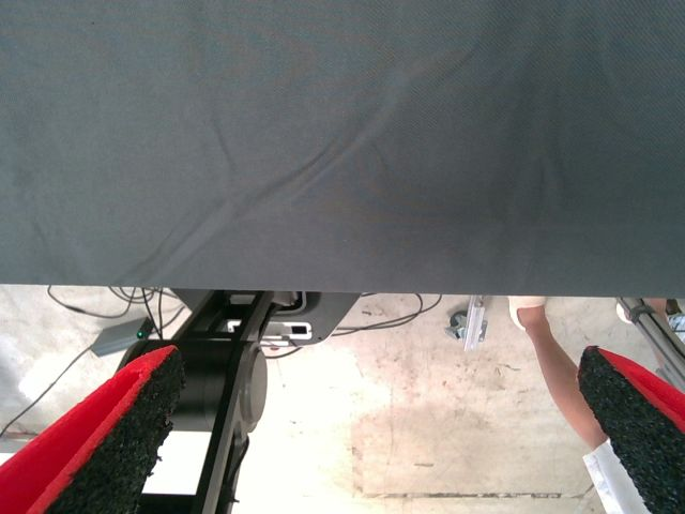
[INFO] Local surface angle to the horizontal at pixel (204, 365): 83°
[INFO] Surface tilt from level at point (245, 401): 81°
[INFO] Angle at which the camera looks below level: 56°
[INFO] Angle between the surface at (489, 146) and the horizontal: 0°
